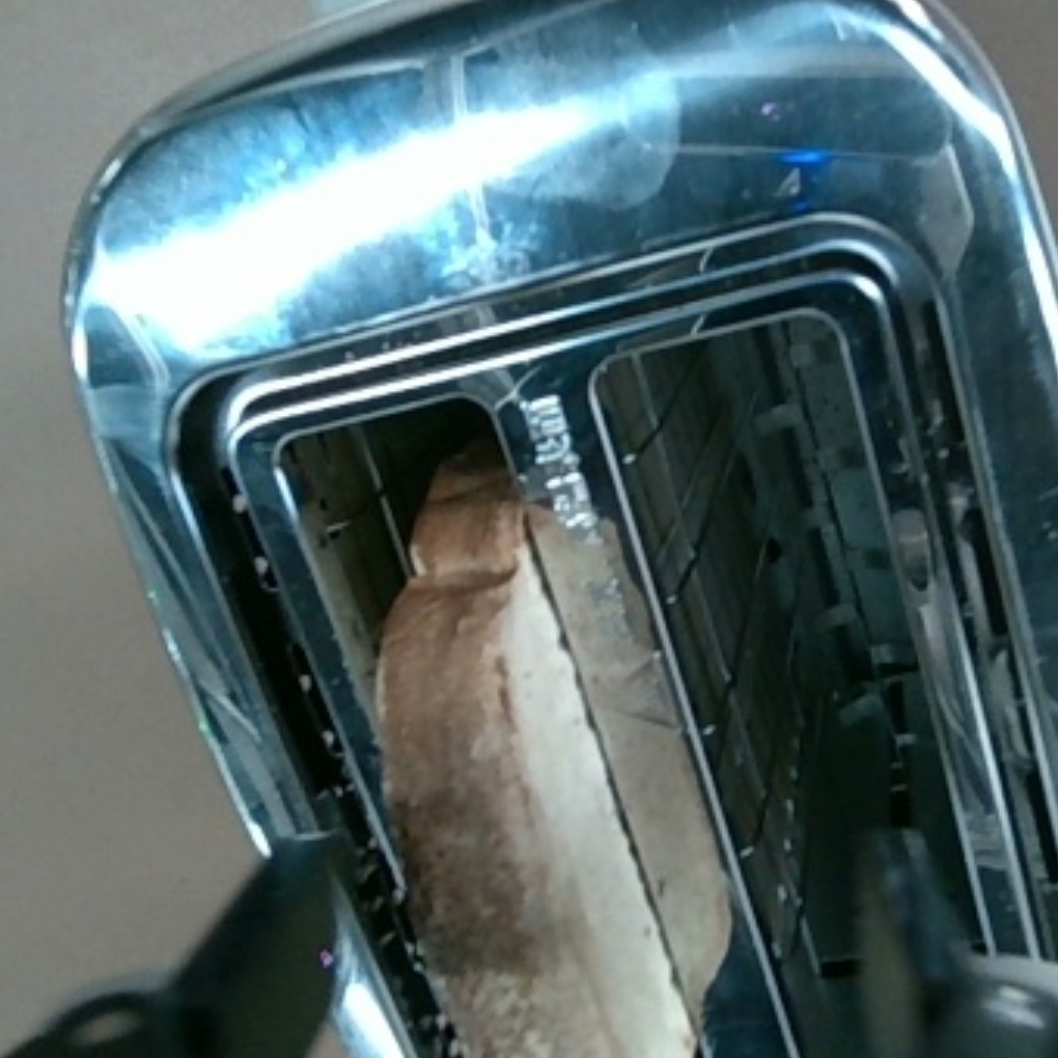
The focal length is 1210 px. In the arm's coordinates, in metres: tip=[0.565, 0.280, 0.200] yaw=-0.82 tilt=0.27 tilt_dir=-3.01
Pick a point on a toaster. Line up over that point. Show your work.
Toaster: at (605, 135)
Going straight down, the gripper lands at: (600, 882)
Offset right in the picture ≈ -0.001 m
Offset up in the picture ≈ 0.098 m
Picture right, in the arm's axes = (cos(yaw), sin(yaw)) = (cos(-0.82), sin(-0.82)) = (0.682, -0.731)
Picture up, in the arm's axes = (-sin(yaw), cos(yaw)) = (0.731, 0.682)
Move = offset right * picture right + offset up * picture up = -0.001 * (0.682, -0.731) + 0.098 * (0.731, 0.682) = (0.071, 0.068) m
Target = tip + move = (0.565, 0.280) + (0.071, 0.068) = (0.636, 0.348) m
Length of the move = sqrt(0.071^2 + 0.068^2) = 0.098 m
Lined up to begin with (within 0.02 m)? 0.098 >= 0.02, so no
